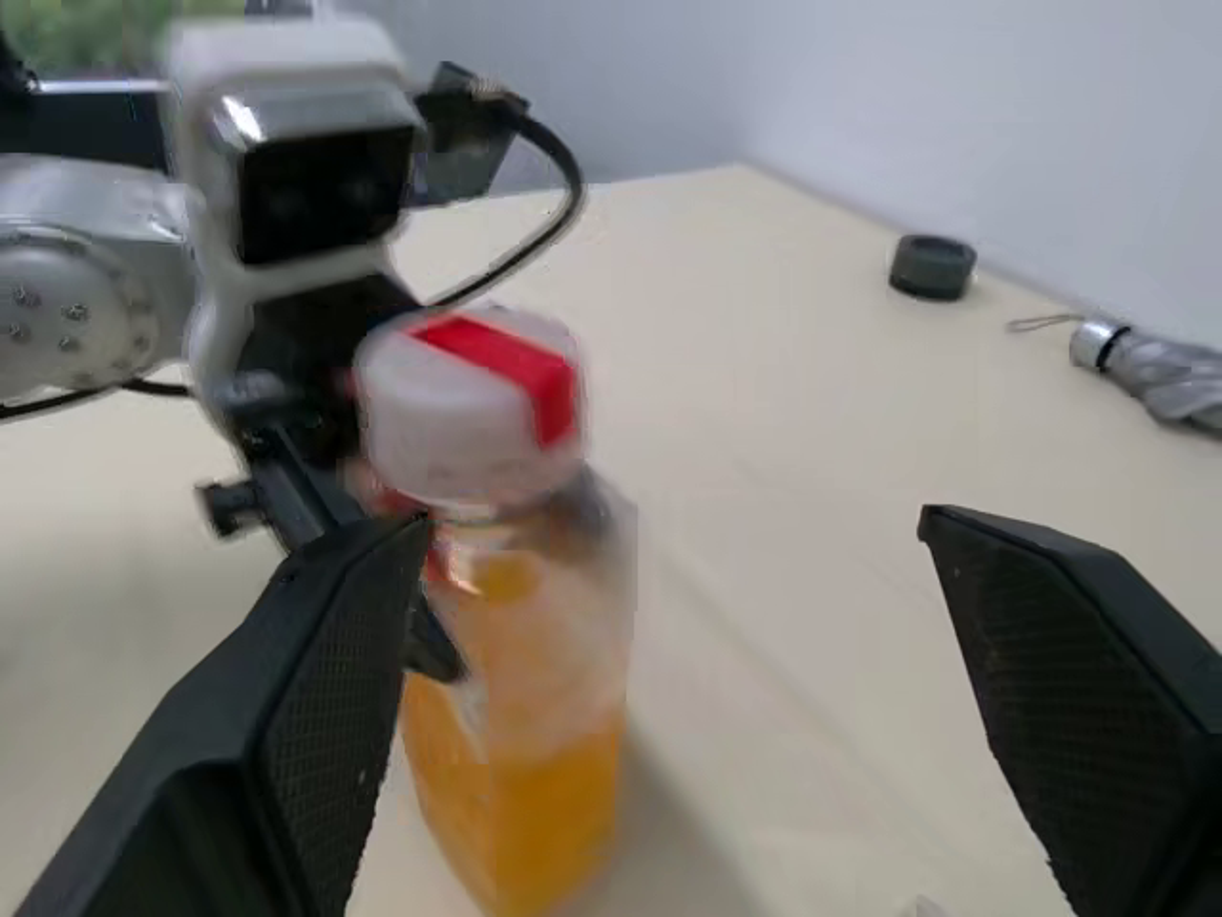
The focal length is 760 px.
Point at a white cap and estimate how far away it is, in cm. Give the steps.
Position in the image: (468, 392)
Edge pixels: (364, 420), (580, 396)
Span in the image = √((580 - 364)² + (420 - 396)²) = 217 px
Real span ≈ 3.8 cm
Distance from the camera = focal length · real span / span in the image = 760 · 3.8 / 217 = 13.3 cm
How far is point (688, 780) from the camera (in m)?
0.268
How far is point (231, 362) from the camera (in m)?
0.197
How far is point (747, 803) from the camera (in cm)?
26.3
